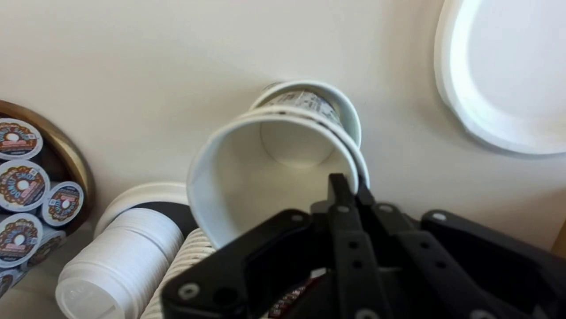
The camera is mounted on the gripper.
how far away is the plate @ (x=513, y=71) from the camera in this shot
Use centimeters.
30.5 cm
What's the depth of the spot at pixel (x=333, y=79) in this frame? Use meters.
0.325 m
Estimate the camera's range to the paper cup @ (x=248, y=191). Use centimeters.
21.4 cm
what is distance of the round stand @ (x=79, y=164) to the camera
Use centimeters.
38.5 cm
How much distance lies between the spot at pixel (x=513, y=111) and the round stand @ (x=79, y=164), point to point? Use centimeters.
47.6 cm
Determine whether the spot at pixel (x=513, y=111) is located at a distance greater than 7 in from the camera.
yes
